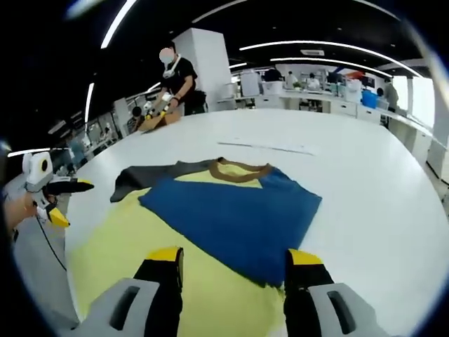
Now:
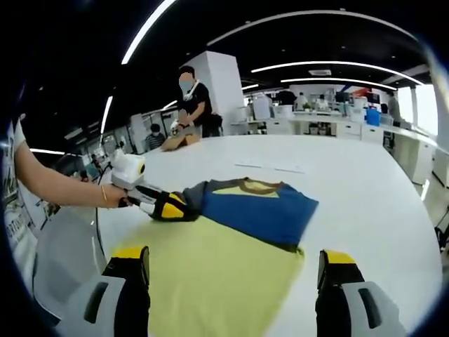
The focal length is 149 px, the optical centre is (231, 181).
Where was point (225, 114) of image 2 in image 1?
[211, 91]
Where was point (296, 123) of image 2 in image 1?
[286, 101]
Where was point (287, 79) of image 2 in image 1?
[278, 58]
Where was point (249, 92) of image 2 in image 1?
[237, 70]
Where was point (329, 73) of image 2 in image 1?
[322, 53]
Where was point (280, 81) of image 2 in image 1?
[270, 59]
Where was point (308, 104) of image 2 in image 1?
[298, 83]
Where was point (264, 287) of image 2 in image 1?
out of view
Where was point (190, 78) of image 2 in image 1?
[171, 53]
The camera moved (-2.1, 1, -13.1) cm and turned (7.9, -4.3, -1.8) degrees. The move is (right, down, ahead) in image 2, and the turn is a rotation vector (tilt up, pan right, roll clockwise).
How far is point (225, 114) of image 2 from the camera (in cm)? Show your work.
Match in image 1: (211, 91)
Lens distortion: too large to triangulate
Depth: about 274.8 cm
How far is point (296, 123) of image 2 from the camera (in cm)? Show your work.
Match in image 1: (286, 101)
Lens distortion: too large to triangulate
Depth: about 242.0 cm
